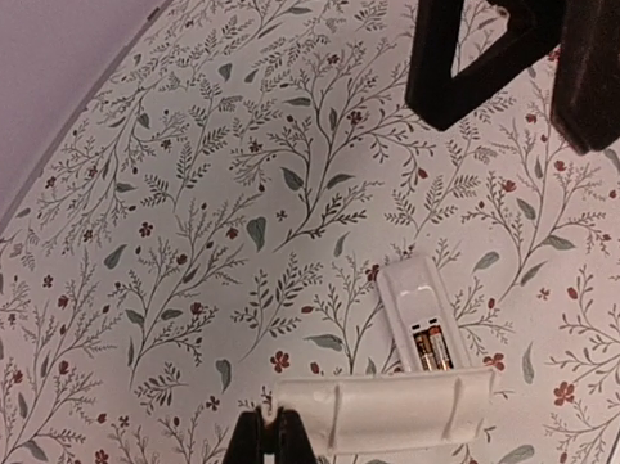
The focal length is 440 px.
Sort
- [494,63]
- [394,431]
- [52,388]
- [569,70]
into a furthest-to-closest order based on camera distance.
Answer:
[52,388] > [494,63] > [394,431] > [569,70]

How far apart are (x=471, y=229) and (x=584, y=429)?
0.190 meters

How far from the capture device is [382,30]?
0.471 metres

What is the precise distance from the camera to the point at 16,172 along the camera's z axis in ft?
1.687

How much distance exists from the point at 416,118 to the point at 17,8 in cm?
51.3

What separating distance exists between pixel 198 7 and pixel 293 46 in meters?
0.209

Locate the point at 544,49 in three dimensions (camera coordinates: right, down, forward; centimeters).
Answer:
(8.3, -6.1, 12.8)

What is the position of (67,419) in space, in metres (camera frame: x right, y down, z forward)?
(-0.235, 0.192, 0.363)

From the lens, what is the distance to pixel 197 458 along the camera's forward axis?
1.071 feet

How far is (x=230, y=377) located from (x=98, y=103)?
427 millimetres

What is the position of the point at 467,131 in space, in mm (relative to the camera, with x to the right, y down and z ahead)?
(151, -93, 392)

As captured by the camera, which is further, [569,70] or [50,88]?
[50,88]

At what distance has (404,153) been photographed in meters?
0.398

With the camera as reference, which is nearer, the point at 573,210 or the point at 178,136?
the point at 573,210

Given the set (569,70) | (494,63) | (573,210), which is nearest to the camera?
(569,70)

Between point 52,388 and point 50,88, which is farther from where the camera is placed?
point 50,88

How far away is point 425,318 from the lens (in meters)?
0.314

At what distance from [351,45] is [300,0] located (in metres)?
0.126

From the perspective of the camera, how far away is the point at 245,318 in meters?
0.370

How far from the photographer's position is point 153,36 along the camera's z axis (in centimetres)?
57.9

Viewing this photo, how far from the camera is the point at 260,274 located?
1.257 feet

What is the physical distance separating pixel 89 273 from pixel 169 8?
1.435ft

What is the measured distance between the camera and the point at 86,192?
47.8 cm
